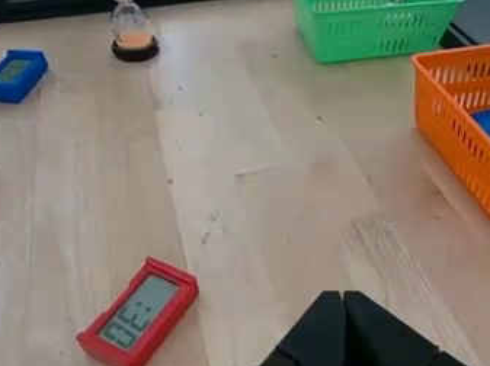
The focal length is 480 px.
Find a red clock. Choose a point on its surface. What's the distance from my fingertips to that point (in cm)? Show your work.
Where the fingertips would meet: pixel (346, 313), depth ≈ 10.9 cm
Red clock: pixel (134, 315), depth ≈ 25.8 cm
Forward = object depth - fingertip depth = 25.8 - 10.9 = 14.9 cm
Right of the fingertips ≈ -10.0 cm
Down from the fingertips ≈ 2.7 cm
Distance = √(forward² + right² + down²) = √(14.9² + (-10.0)² + 2.7²) = 18.1 cm
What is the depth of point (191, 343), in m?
0.262
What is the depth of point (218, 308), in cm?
27.8
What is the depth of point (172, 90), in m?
0.427
